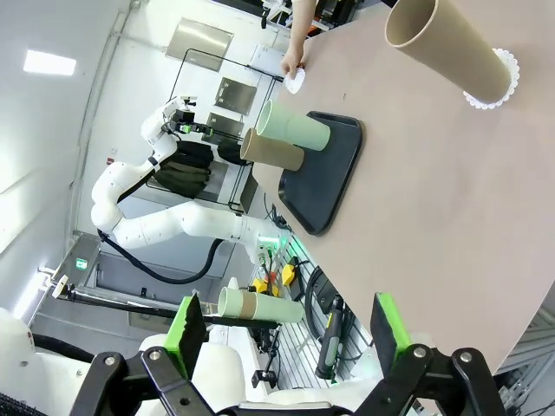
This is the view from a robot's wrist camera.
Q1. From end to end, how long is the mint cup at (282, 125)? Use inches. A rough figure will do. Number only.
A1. 7

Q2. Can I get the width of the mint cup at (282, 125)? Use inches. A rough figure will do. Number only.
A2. 3

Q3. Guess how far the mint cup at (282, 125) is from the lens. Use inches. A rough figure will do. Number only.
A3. 26

